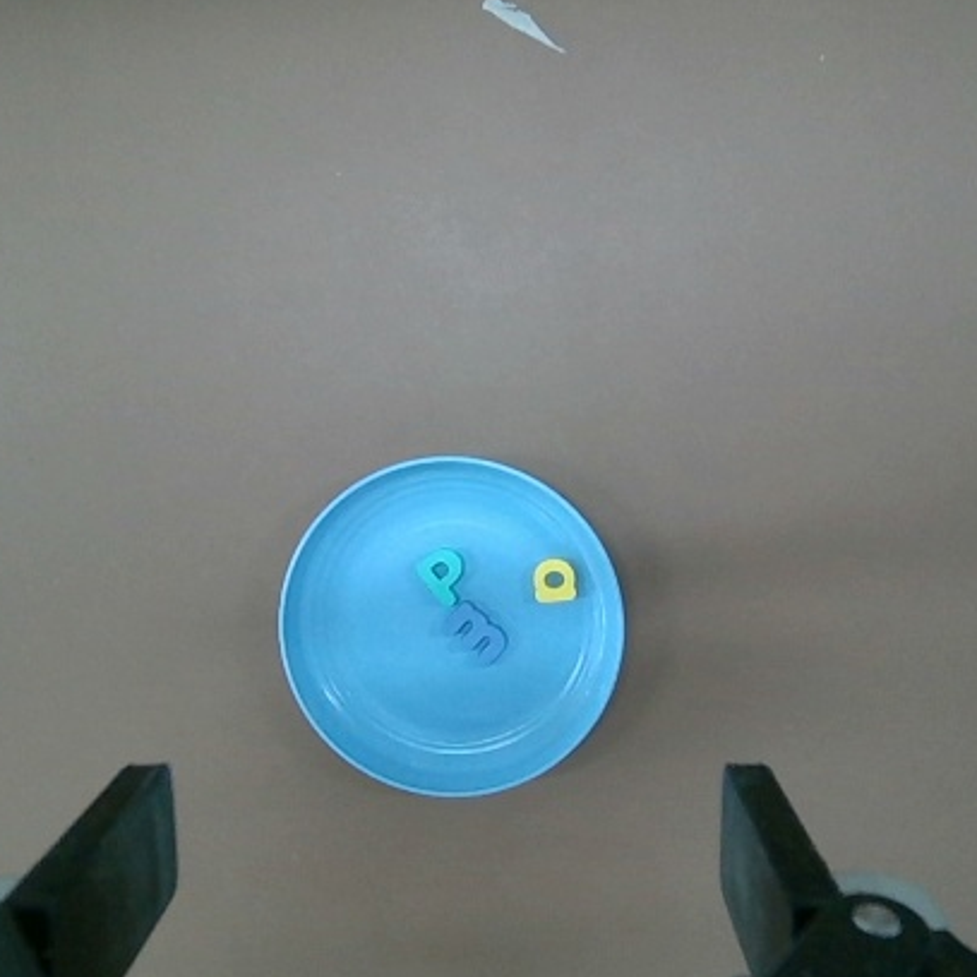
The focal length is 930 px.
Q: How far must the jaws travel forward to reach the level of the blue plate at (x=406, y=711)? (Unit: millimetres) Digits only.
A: 377
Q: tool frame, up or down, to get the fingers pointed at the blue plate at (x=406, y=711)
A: down
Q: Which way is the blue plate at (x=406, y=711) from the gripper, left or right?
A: left
